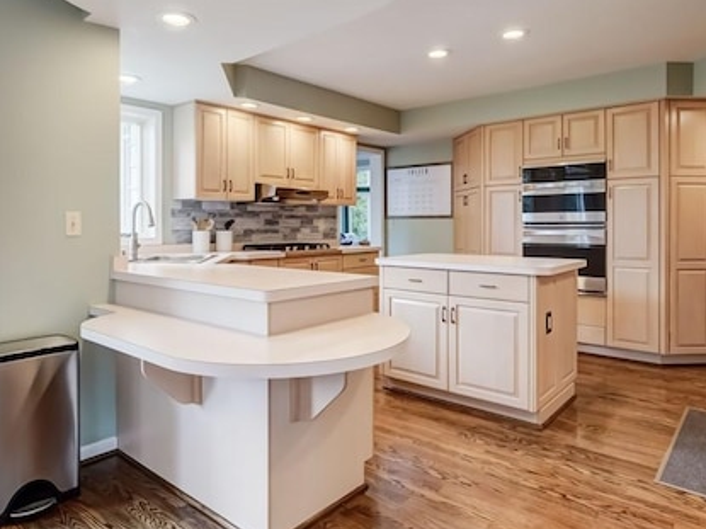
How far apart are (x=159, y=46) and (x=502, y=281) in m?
2.34

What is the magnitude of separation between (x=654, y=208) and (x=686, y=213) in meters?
0.25

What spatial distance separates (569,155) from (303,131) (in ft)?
7.82

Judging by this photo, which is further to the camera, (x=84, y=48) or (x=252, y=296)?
(x=84, y=48)

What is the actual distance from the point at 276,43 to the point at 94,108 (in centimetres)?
99

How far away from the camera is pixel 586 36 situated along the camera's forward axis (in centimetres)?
336

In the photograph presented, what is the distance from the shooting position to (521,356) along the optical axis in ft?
9.53

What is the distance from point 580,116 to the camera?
14.7 ft

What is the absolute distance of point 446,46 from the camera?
3499mm

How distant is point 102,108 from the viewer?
241 cm

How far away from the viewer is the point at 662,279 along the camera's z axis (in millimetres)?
4230

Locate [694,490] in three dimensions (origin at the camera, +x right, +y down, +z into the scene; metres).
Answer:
(1.44, 0.96, 2.31)

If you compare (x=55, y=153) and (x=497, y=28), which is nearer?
(x=55, y=153)

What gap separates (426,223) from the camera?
6117mm

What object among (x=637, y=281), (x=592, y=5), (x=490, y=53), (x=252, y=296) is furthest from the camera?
(x=637, y=281)

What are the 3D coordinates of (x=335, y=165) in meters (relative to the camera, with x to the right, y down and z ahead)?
(-0.19, -1.02, 5.27)

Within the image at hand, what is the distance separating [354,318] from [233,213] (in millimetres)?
2945

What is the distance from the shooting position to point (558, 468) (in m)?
2.48

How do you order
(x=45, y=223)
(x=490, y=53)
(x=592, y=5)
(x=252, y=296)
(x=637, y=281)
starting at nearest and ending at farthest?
1. (x=252, y=296)
2. (x=45, y=223)
3. (x=592, y=5)
4. (x=490, y=53)
5. (x=637, y=281)

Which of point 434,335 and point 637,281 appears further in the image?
point 637,281

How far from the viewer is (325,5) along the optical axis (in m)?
2.18

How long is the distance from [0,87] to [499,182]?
4.10 m

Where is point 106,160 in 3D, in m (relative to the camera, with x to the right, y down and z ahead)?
(-1.21, -0.51, 2.44)
